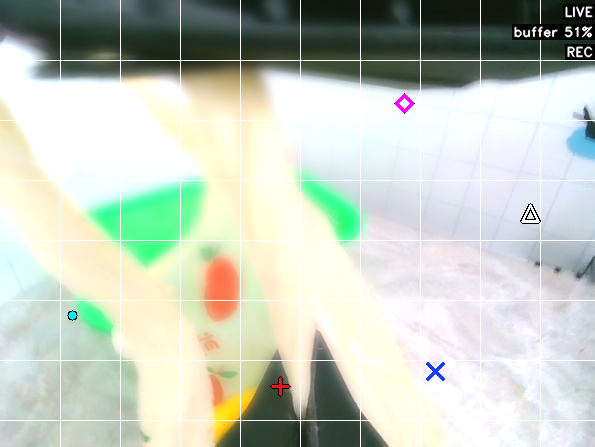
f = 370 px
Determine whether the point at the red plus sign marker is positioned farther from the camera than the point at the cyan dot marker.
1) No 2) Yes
1) No
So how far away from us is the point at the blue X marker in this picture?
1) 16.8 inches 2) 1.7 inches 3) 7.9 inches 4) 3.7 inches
1) 16.8 inches
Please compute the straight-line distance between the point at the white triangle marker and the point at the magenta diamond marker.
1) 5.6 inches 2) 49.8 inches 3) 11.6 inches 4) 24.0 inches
3) 11.6 inches
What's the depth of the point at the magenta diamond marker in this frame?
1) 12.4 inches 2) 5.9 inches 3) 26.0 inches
3) 26.0 inches
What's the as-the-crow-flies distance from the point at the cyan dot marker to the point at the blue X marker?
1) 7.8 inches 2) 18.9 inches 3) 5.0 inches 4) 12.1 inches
2) 18.9 inches
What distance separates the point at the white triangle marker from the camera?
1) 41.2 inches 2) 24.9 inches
2) 24.9 inches
